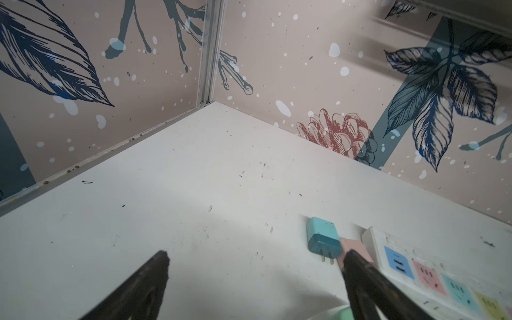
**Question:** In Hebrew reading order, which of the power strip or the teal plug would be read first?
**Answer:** The power strip.

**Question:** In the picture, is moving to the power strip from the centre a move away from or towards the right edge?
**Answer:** Towards.

